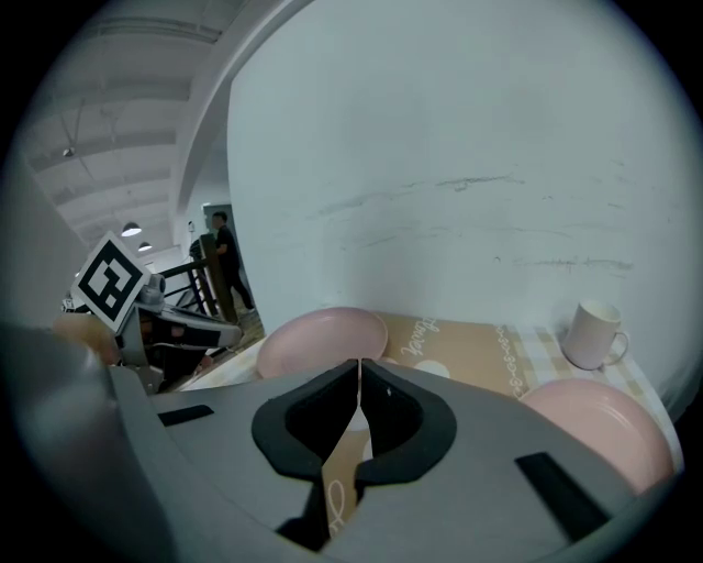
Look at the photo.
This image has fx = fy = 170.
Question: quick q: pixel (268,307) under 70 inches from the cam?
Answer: yes

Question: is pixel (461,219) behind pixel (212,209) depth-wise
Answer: no

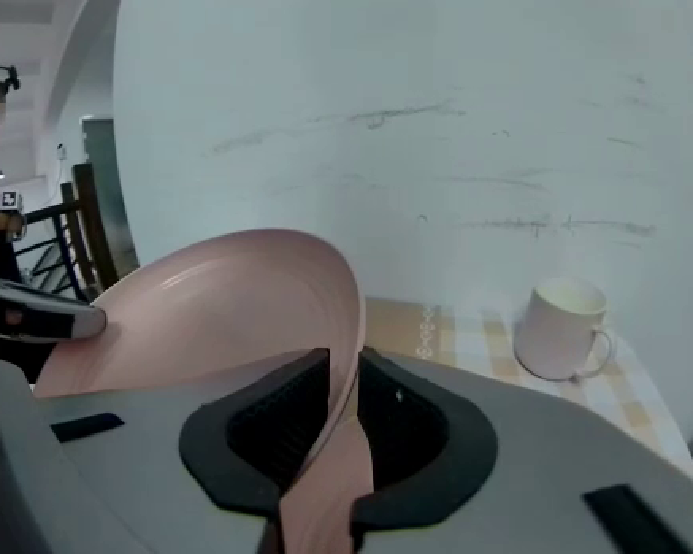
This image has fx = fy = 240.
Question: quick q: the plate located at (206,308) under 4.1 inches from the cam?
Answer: no

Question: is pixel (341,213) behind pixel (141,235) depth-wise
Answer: no

